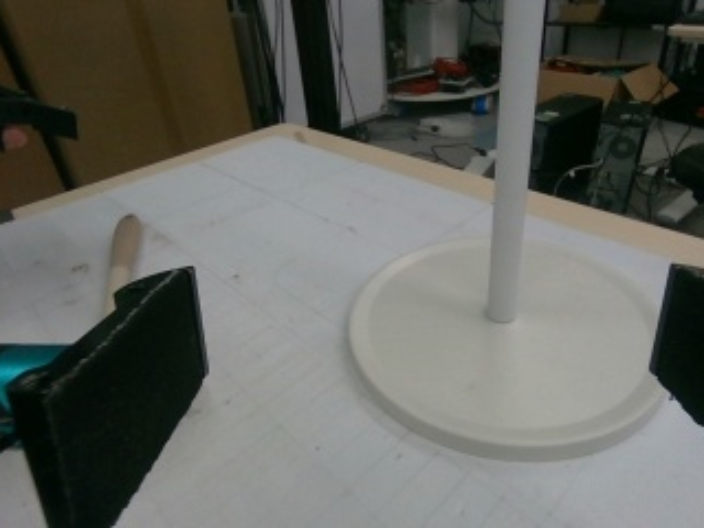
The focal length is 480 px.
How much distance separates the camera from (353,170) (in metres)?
0.60

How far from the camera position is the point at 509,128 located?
25.1 cm

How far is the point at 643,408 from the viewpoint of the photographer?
0.795 ft

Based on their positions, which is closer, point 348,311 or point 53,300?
point 348,311

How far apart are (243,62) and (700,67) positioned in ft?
8.05

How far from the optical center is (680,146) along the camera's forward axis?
94.71 inches

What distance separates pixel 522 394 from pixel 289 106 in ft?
6.26

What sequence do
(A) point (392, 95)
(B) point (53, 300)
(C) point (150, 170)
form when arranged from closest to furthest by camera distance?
(B) point (53, 300) → (C) point (150, 170) → (A) point (392, 95)

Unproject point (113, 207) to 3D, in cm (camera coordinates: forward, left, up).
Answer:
(56.7, 27.6, 6.5)

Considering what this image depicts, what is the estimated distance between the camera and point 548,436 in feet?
0.77

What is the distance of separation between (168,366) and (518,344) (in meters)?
0.26

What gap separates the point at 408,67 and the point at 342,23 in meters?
0.85

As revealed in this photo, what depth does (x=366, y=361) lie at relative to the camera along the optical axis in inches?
11.61

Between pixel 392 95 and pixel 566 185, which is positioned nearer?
pixel 566 185

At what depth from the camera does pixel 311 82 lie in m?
1.50

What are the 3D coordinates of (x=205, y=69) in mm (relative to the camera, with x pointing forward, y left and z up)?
(2027, 610, 816)

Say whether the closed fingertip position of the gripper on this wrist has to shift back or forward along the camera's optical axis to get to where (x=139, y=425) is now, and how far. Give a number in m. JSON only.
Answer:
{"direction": "back", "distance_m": 0.043}

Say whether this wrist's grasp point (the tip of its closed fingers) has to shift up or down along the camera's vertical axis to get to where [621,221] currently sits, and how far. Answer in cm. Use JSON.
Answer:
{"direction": "up", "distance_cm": 4.6}

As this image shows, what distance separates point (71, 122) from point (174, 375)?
406 millimetres

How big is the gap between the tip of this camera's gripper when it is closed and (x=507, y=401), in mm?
176

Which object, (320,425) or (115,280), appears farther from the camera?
(115,280)

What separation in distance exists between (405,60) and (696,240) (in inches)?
123.62

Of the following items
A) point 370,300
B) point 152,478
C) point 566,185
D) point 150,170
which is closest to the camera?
point 152,478

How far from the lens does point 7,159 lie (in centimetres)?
178.8

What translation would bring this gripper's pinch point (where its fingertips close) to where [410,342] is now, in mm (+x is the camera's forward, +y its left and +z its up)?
(194, -23, -44)

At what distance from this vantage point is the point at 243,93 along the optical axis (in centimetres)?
217.8

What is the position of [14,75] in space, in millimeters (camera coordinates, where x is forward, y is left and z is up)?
(1687, 1156, 646)
